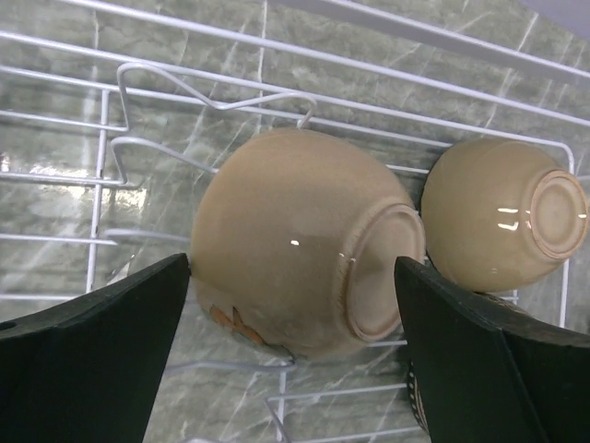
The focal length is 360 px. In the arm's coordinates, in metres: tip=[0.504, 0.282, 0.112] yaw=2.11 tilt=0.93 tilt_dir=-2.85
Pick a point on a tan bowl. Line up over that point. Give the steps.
Tan bowl: pixel (295, 245)
Spot straight below the gripper: (289, 264)
Error right in the picture: about -0.002 m
Error up in the picture: about 0.009 m
Picture right, in the arm's axes = (cos(yaw), sin(yaw)) = (cos(2.11), sin(2.11)) = (-0.513, 0.858)
Picture up, in the arm's axes = (-sin(yaw), cos(yaw)) = (-0.858, -0.513)
Move = error right * picture right + error up * picture up = -0.002 * (-0.513, 0.858) + 0.009 * (-0.858, -0.513) = (-0.007, -0.006) m
Target = tip + move = (0.504, 0.282) + (-0.007, -0.006) = (0.497, 0.276) m
Length of the move = sqrt((-0.007)^2 + (-0.006)^2) = 0.009 m
Lined up before the move (within 0.02 m)? 0.009 < 0.02, so yes
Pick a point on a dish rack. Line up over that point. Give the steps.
Dish rack: pixel (168, 95)
Spot straight below the gripper: (289, 264)
Error right in the picture: about -0.052 m
Error up in the picture: about 0.095 m
Picture right, in the arm's axes = (cos(yaw), sin(yaw)) = (cos(2.11), sin(2.11)) = (-0.513, 0.858)
Picture up, in the arm's axes = (-sin(yaw), cos(yaw)) = (-0.858, -0.513)
Move = error right * picture right + error up * picture up = -0.052 * (-0.513, 0.858) + 0.095 * (-0.858, -0.513) = (-0.055, -0.093) m
Target = tip + move = (0.504, 0.282) + (-0.055, -0.093) = (0.449, 0.189) m
Length of the move = sqrt((-0.055)^2 + (-0.093)^2) = 0.108 m
Lined up before the move (within 0.02 m)? 0.108 >= 0.02, so no
